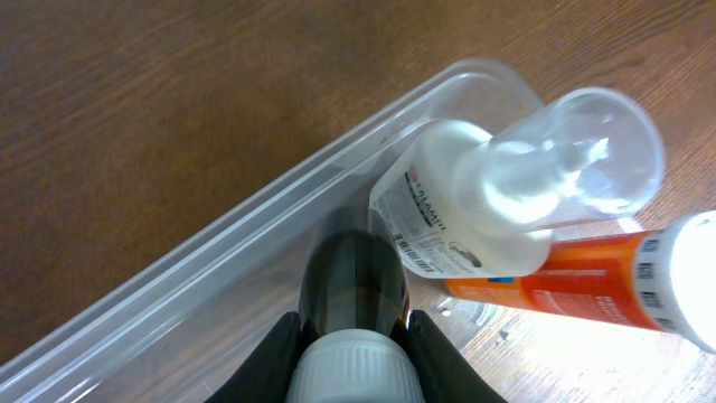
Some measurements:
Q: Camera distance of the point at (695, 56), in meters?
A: That's 0.281 m.
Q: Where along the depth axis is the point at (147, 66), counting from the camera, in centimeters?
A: Around 21.7 cm.
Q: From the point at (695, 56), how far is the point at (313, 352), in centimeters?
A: 37.0 cm or so.
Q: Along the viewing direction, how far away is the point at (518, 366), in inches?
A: I'd say 8.5 in.
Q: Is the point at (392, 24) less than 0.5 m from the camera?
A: yes
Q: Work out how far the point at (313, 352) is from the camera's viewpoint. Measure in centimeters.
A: Roughly 7.4 cm.
